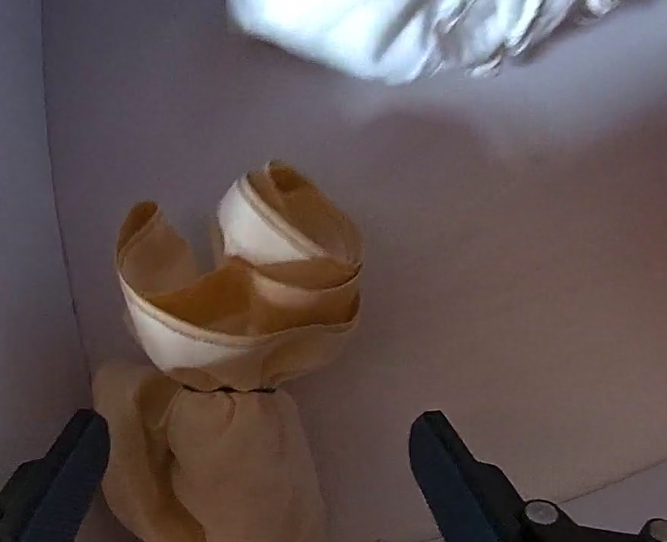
What is the distance between the camera and pixel (78, 143)? No need to be exact.
It's 17 cm away.

What is the distance between the camera and pixel (463, 104)? No need to be exact.
Around 18 cm.

Which sits closer to the camera, pixel (53, 394) or pixel (352, 140), in this frame?
That's pixel (53, 394).

Camera-to-pixel (527, 236) range? No need to be exact.
Estimated at 18 cm.

